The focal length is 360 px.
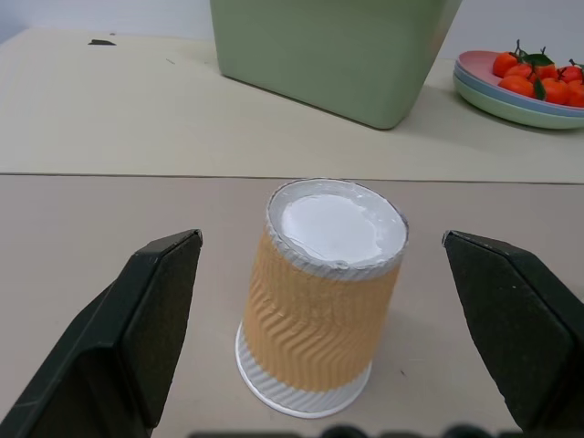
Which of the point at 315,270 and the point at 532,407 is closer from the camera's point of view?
the point at 532,407

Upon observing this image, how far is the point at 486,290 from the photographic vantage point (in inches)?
3.20

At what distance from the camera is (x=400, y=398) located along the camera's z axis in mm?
162

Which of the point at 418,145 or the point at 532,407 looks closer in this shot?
the point at 532,407

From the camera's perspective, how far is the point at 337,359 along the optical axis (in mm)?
138

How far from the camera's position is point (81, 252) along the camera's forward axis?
209 millimetres

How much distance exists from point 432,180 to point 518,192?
0.258ft

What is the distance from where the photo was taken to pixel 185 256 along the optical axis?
0.09m

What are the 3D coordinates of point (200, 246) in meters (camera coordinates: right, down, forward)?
(-0.026, 0.008, 0.103)

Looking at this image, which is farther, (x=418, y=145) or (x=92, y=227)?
(x=418, y=145)

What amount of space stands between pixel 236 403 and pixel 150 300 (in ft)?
0.36

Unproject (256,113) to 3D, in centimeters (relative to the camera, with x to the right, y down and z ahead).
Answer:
(-3.7, -11.4, 38.4)

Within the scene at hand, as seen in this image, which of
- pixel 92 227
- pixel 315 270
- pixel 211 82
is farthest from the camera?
pixel 211 82

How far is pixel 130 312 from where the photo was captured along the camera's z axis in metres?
0.06

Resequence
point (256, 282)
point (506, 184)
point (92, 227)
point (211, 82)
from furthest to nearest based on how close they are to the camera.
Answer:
point (211, 82), point (506, 184), point (92, 227), point (256, 282)

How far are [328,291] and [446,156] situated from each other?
0.29m

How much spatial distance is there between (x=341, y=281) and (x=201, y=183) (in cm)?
18.5

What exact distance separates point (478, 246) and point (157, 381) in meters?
0.08

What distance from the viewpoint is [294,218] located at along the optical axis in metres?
0.13

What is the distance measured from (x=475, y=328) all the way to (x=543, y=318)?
2.4 centimetres

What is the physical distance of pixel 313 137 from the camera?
0.35 meters

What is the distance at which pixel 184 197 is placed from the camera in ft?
0.85

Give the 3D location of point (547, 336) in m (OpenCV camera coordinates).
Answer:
(0.046, 0.021, 0.063)
